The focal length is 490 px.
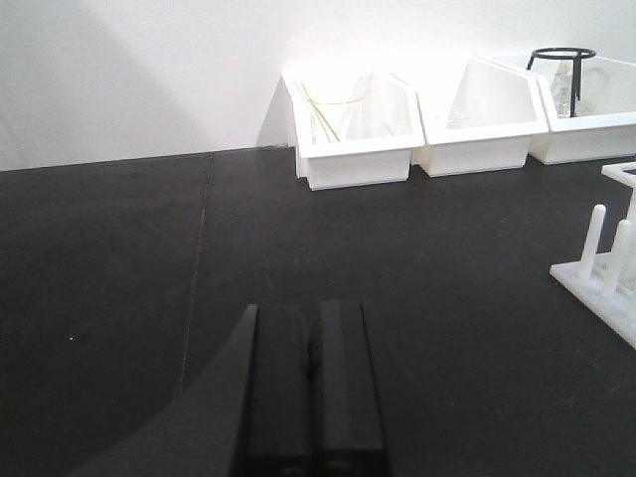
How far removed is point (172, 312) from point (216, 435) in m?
0.376

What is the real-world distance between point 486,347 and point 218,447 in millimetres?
339

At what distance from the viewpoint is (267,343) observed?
100mm

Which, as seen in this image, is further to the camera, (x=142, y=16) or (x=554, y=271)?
(x=142, y=16)

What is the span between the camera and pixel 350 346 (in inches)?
3.78

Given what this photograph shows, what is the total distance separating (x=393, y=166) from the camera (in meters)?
0.637

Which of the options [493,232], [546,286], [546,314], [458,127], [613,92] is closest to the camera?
[546,314]

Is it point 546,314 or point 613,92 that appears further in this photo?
point 613,92

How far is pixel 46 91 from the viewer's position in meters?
0.748

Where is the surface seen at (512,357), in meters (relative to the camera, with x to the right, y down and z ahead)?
(0.147, 0.100, 0.354)

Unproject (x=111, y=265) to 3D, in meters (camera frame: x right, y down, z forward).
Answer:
(-0.198, 0.049, 0.502)

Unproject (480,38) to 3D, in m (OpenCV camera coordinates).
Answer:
(0.280, -0.289, 0.795)

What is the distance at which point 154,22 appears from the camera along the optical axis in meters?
0.726

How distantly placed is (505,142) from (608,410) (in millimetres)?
402

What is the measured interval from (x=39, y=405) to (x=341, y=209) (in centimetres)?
36.3

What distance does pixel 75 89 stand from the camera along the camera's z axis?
752mm

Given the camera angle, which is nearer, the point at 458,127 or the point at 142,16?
the point at 142,16

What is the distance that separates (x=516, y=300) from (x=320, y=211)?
0.247 metres

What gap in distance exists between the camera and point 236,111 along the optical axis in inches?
31.42

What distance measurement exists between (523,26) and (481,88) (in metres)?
0.146

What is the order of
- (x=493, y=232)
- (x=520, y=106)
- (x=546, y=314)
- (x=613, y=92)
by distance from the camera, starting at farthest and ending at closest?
(x=613, y=92)
(x=520, y=106)
(x=493, y=232)
(x=546, y=314)

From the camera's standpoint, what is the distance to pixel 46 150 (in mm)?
784

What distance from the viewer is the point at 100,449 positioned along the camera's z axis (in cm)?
30.5
